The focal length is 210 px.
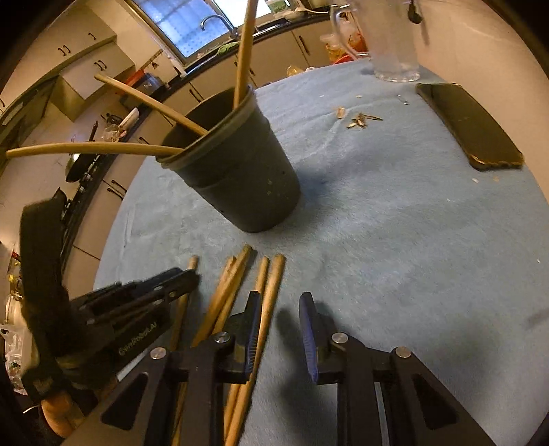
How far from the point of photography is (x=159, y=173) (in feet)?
1.18

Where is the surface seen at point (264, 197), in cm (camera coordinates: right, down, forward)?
(-1.0, -3.2, 15.1)

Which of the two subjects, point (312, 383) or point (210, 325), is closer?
point (312, 383)

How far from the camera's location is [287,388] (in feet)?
0.38

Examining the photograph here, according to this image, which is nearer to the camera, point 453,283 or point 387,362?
point 387,362

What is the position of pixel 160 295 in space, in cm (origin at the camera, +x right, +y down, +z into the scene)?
(-9.2, 4.1, 14.3)

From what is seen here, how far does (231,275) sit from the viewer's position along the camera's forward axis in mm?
165

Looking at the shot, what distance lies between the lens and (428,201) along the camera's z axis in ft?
0.42

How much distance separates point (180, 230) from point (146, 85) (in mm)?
1571

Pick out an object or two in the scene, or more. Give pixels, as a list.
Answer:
- clear glass jug [395, 45]
- dark phone [470, 127]

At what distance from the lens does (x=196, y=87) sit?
104.8cm

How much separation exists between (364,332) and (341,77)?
0.36 metres

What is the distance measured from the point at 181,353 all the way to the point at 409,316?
123 mm

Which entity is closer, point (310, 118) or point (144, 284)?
point (144, 284)

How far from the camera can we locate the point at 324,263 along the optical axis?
0.473ft

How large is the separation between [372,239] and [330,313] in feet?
0.19

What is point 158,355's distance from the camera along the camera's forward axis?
0.06 m

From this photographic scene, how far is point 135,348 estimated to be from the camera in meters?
0.09
